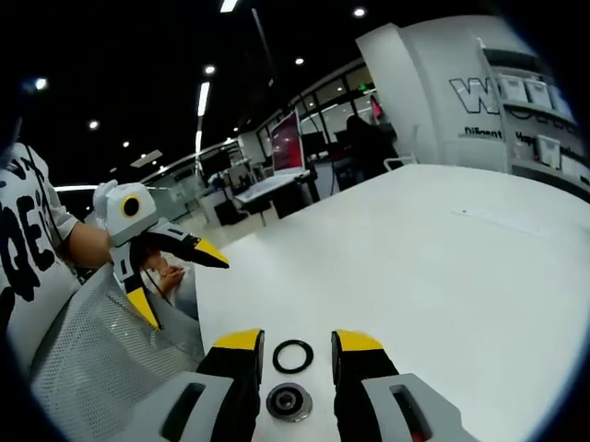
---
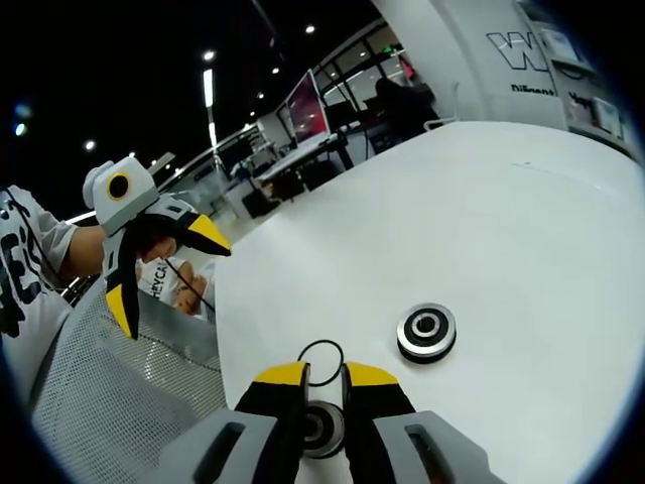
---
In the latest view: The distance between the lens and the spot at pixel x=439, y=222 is 22.9 cm.
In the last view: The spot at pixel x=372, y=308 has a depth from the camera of 18.0 cm.
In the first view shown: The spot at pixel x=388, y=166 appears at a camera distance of 157.6 cm.
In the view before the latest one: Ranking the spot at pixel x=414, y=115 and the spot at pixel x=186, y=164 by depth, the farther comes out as the spot at pixel x=186, y=164.
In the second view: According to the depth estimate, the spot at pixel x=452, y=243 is 19.4 cm from the camera.
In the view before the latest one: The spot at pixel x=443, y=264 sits 23.6 cm from the camera.
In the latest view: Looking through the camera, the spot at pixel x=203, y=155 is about 387.8 cm away.
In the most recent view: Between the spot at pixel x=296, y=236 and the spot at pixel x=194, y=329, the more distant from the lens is the spot at pixel x=296, y=236.
